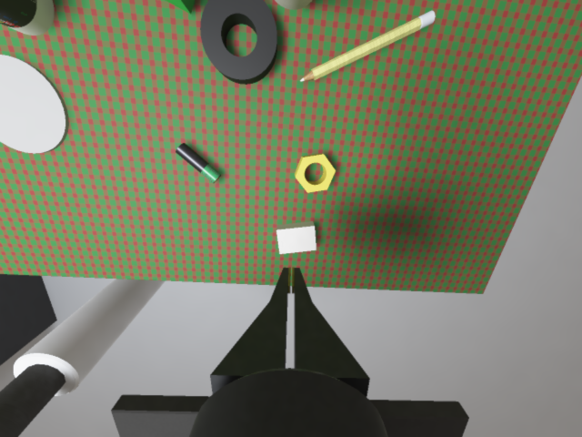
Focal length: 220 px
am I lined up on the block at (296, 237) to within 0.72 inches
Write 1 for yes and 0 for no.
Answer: 1
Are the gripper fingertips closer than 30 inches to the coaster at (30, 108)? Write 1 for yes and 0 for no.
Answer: 1
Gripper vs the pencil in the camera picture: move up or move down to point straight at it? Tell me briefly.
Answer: Up from the camera's view.
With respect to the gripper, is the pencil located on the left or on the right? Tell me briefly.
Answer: That's right.
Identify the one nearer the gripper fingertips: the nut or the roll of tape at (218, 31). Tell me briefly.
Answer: The nut sits closer.
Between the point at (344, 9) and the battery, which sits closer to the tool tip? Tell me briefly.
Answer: The battery.
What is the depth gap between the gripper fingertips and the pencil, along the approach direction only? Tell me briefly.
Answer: The pencil is 3.4 inches ahead.
